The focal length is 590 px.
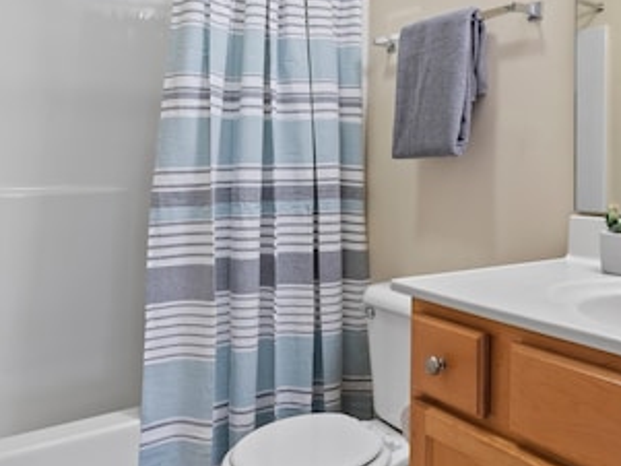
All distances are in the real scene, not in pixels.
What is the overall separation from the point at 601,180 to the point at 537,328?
0.63 metres

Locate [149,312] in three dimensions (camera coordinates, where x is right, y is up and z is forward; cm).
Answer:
(-41, -20, 172)

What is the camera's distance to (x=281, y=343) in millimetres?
1863

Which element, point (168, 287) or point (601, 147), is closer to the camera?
point (601, 147)

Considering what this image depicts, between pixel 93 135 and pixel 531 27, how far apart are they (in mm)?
1529

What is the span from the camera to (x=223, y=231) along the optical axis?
178cm

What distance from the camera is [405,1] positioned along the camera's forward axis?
180 centimetres

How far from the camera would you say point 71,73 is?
84.1 inches

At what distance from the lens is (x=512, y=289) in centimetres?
100

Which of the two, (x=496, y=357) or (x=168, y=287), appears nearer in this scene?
(x=496, y=357)

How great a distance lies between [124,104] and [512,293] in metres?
1.69

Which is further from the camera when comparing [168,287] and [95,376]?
[95,376]

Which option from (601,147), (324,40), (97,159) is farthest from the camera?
(97,159)

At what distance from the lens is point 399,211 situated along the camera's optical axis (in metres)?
1.88

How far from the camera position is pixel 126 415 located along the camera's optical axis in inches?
69.6

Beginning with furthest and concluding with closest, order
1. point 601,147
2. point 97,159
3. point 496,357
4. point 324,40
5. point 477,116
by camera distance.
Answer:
point 97,159 > point 324,40 > point 477,116 > point 601,147 > point 496,357

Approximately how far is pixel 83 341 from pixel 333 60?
1.26 metres

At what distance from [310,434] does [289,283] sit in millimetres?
508

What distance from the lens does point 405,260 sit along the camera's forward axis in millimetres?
1869

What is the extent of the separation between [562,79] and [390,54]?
70cm

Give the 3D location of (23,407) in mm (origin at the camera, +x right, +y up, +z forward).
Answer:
(-885, -537, 2150)

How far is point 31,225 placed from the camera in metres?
2.10

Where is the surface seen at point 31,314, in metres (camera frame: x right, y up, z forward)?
(-0.87, -0.24, 2.13)
